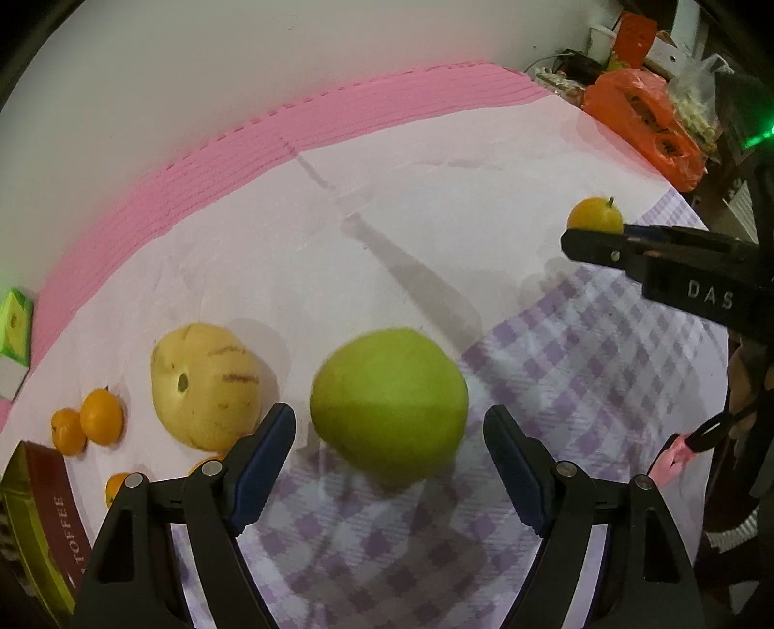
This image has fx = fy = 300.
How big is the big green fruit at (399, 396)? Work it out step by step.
Physical size ≈ 6.0 cm
Edges: (346, 459), (440, 348)
Apparent size = √((440 - 346)² + (459 - 348)²) = 145 px
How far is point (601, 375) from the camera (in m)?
0.16
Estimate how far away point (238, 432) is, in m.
0.12
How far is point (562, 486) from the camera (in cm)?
6.3
